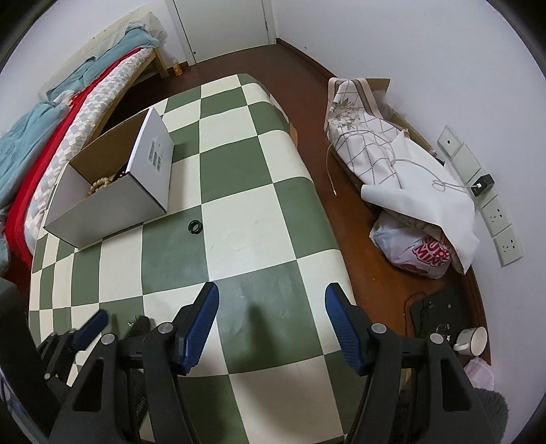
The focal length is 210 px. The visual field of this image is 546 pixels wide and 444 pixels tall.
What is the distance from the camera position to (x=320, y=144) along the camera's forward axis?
2.734 feet

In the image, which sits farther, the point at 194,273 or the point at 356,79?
the point at 356,79

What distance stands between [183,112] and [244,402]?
0.408m

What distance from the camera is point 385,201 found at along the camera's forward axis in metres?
0.454

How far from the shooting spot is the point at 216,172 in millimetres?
223

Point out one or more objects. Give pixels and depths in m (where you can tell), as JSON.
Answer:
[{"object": "white mug", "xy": [473, 340]}, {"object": "plastic bag", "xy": [413, 253], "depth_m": 0.459}]

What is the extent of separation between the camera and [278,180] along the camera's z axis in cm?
20.8

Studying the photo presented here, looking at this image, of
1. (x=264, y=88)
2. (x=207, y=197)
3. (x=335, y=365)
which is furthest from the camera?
(x=264, y=88)

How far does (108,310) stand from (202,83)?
1708 mm

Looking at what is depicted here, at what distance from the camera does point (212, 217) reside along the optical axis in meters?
0.199

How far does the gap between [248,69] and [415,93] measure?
52.62 inches

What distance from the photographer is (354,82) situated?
0.505 meters

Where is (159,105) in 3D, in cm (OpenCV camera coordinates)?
(-23.3, -26.3, 33.2)

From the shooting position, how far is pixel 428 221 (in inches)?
14.31

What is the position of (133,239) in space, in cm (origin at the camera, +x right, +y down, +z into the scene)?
(-15.8, 0.8, 20.2)

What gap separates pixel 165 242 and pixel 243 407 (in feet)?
0.561

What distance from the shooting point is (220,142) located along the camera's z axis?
0.244m

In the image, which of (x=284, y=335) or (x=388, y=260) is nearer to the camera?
(x=284, y=335)
